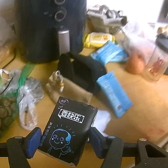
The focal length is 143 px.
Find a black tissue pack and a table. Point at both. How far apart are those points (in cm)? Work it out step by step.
Black tissue pack: pixel (68, 132), depth ~ 14.2 cm
Table: pixel (152, 108), depth ~ 39.5 cm
Gap across the image ~ 27.7 cm
Depth gap = 39.5 - 14.2 = 25.3 cm
Distance = sqrt(gap across the image**2 + depth gap**2) = sqrt(27.7**2 + 25.3**2) = 37.5 cm
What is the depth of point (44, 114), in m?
0.376
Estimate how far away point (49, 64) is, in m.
0.496
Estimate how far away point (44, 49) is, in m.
0.438
